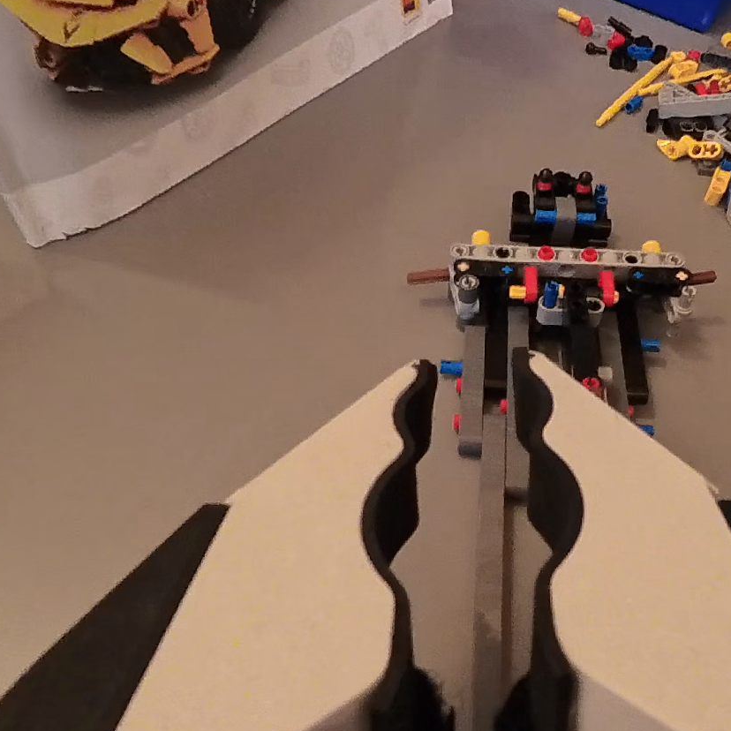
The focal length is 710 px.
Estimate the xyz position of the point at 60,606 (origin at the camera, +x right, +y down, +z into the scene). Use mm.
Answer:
(-81, 69, 210)

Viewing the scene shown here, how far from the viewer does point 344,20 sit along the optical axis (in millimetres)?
371

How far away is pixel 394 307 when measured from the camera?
281 mm

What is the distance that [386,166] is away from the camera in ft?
1.109

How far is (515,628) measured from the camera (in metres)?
0.199

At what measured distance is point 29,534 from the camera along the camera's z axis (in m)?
0.224

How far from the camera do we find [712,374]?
257 mm

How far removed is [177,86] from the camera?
308 mm

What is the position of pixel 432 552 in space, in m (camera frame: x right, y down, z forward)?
(0.023, 0.059, 0.215)

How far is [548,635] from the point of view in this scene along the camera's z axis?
2.82 inches

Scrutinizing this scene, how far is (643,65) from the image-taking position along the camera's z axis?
0.400 m
